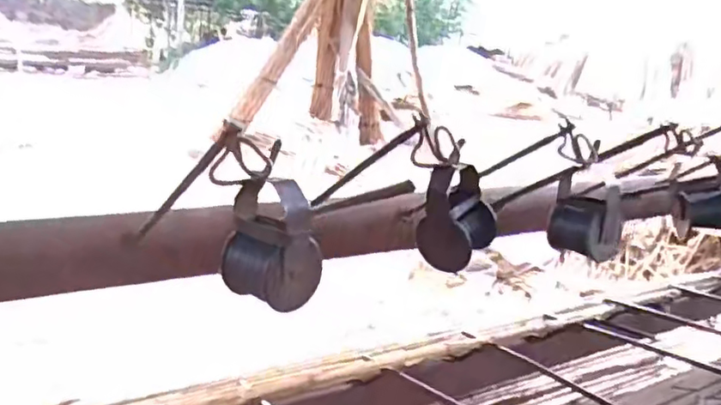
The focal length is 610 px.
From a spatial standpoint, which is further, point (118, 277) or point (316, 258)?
point (118, 277)

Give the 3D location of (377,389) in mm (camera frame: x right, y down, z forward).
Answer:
(24, 265, 858)

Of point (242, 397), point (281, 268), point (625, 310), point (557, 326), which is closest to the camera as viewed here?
point (281, 268)

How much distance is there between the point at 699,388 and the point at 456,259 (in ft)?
2.518

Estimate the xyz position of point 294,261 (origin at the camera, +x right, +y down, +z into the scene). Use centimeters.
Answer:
(-3.9, 3.5, 35.6)

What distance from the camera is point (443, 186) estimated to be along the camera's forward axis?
16.77 inches

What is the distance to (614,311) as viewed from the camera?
974 millimetres

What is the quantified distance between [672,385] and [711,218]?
20.04 inches

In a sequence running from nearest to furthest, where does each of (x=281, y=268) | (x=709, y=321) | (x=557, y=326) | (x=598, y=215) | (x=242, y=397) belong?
(x=281, y=268) → (x=598, y=215) → (x=242, y=397) → (x=557, y=326) → (x=709, y=321)

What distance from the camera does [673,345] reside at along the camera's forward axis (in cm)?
121.3

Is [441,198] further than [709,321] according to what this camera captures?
No

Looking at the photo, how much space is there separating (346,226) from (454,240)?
11.65 inches

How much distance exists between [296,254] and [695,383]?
0.895 meters

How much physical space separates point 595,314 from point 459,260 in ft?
2.107

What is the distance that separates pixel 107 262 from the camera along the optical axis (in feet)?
2.007

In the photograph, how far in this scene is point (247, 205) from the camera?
0.380 meters

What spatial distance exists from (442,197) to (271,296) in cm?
14.5

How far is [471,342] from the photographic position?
2.550 feet

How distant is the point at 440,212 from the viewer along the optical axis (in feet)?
1.408

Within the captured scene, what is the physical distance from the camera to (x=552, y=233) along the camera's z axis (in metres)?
0.530

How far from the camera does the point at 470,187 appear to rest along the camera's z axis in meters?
0.457

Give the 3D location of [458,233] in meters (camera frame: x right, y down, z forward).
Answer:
(0.070, 0.022, 0.432)

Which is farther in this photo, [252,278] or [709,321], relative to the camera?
[709,321]
